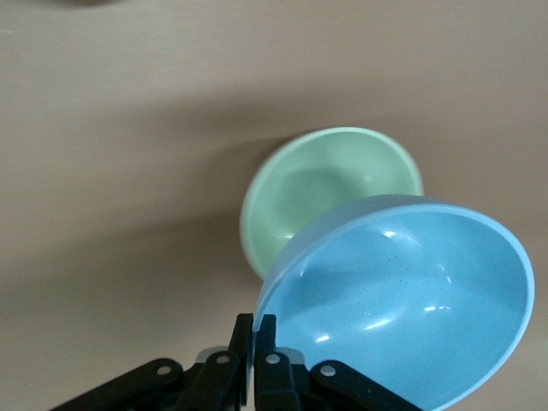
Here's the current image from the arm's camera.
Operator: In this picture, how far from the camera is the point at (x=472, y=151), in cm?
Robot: About 30.8 centimeters.
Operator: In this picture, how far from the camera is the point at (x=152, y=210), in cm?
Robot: About 26.2 centimeters.
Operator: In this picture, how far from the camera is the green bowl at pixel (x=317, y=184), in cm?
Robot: About 27.1 centimeters.
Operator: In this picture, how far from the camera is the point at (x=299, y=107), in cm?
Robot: About 25.8 centimeters.
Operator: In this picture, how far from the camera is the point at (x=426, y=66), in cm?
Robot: About 26.8 centimeters.
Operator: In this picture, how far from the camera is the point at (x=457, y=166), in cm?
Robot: About 31.1 centimeters.
